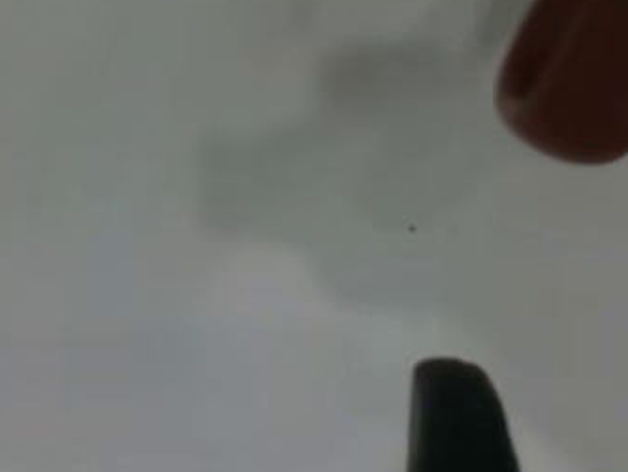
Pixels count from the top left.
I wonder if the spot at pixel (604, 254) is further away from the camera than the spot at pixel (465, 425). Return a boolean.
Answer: true
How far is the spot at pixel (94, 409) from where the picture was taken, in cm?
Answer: 28.1
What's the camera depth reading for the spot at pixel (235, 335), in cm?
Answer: 26.7
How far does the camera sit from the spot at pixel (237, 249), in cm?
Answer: 25.9
